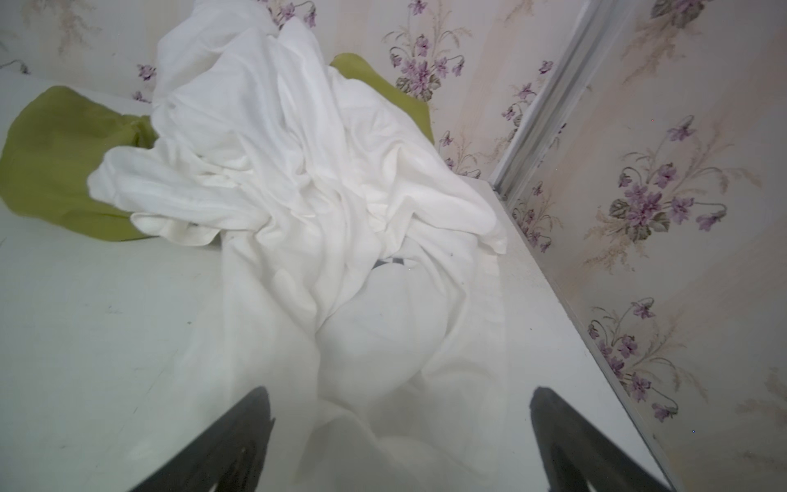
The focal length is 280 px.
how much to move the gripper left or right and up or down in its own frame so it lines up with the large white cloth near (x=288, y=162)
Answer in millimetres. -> 85 mm to the left and 42 mm up
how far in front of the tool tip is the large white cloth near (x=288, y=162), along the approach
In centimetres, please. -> approximately 16.3 cm
